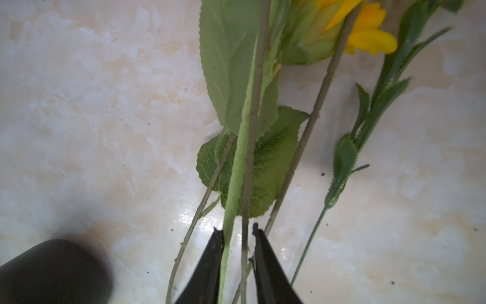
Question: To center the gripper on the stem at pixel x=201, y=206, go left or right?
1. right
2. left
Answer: 2

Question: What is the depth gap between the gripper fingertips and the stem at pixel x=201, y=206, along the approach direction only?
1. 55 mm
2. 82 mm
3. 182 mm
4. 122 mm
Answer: 1

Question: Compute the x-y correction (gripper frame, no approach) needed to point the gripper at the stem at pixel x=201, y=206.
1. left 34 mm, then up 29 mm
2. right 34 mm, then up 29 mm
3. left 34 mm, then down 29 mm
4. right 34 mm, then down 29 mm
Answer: 3

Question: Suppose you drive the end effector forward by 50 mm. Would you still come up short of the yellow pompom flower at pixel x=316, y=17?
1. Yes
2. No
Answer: 2

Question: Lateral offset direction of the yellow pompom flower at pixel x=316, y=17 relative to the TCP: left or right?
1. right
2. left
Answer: 1

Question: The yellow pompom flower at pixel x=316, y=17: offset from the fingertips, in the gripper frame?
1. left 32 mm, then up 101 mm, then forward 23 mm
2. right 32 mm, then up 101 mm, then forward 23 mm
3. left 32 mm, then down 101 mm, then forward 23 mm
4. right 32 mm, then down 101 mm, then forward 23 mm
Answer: 2

